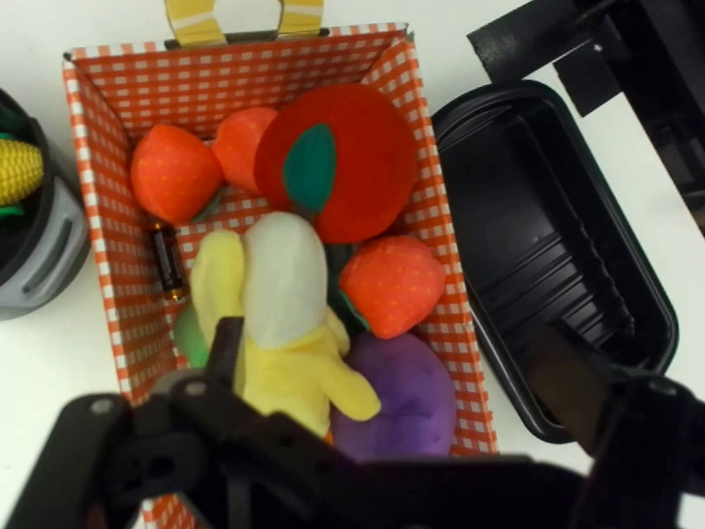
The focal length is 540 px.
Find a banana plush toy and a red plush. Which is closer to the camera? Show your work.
Banana plush toy: pixel (261, 272), depth ≈ 22.7 cm
Red plush: pixel (176, 171), depth ≈ 29.0 cm
Compare the depths: 22.7 < 29.0
Closer: banana plush toy
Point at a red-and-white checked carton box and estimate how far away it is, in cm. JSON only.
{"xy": [140, 85], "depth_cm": 27.3}
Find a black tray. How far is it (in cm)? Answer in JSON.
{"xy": [554, 263], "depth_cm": 41.3}
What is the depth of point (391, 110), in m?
0.256
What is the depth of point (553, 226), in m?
0.415
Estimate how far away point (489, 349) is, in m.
0.365
